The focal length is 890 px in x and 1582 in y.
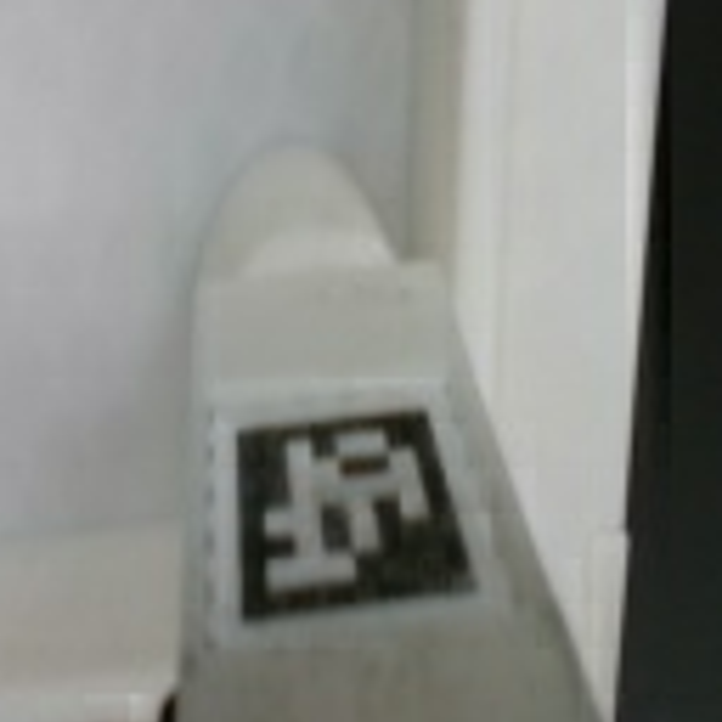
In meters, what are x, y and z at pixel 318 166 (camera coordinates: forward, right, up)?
(0.133, -0.006, 0.016)

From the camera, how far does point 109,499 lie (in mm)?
142

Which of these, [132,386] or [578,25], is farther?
[132,386]

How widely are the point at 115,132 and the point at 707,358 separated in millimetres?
104

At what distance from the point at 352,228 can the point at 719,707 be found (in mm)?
102

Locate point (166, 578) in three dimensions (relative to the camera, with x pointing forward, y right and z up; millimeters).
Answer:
(134, -29, -18)

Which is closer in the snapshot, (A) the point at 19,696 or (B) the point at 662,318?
(A) the point at 19,696

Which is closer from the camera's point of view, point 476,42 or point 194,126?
point 476,42

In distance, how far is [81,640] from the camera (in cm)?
12.3

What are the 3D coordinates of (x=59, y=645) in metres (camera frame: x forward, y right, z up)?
(0.122, -0.042, -0.022)

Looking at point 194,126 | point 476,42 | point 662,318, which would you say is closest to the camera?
point 476,42

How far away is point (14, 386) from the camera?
13.6 centimetres

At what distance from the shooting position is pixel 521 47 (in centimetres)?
11.4

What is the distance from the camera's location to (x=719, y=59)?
0.492 feet

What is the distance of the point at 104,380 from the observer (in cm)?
13.9

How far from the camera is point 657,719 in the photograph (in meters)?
0.175

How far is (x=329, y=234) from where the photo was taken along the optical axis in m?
0.119

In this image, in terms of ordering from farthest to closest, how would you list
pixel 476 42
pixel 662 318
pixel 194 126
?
1. pixel 662 318
2. pixel 194 126
3. pixel 476 42

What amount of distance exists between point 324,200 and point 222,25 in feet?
0.075

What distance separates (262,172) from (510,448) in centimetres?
4.3

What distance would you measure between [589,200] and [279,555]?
6.2 centimetres

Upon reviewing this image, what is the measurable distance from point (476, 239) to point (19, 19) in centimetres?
6.8

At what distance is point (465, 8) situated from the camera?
0.113 m
